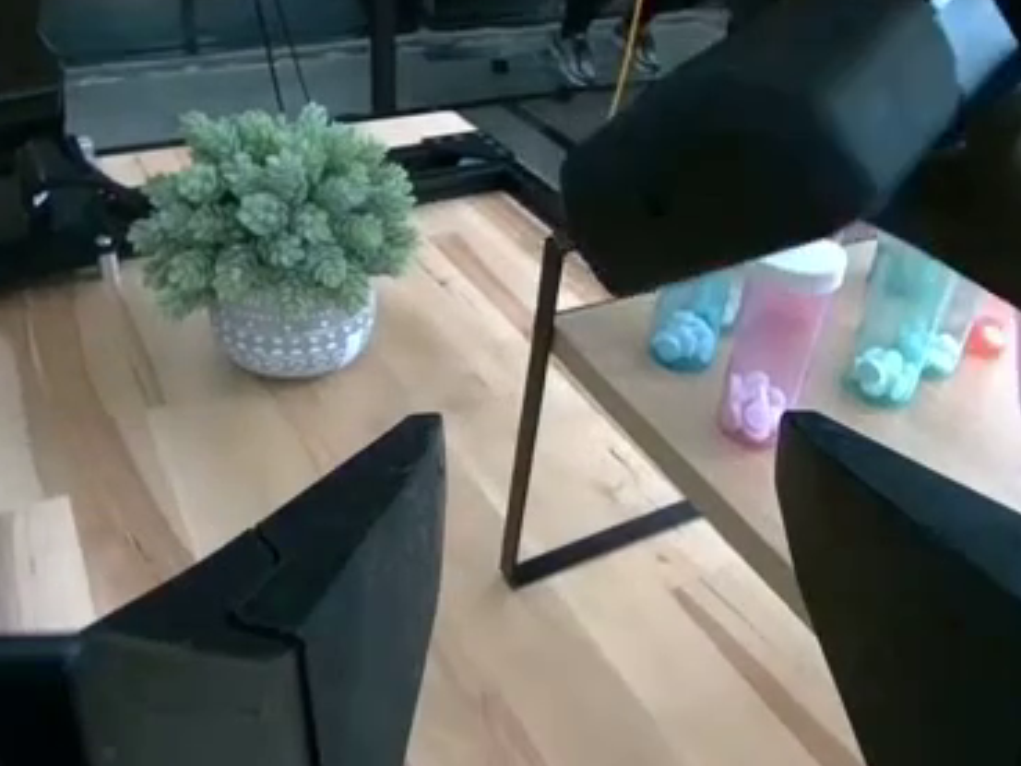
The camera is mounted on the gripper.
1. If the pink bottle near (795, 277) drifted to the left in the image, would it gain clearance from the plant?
No.
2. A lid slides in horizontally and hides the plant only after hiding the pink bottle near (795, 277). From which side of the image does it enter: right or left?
Right.
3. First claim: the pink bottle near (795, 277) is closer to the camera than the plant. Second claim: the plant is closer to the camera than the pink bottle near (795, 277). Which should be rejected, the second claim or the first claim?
The second claim.
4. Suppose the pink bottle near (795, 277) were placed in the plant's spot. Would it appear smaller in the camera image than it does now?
Yes.
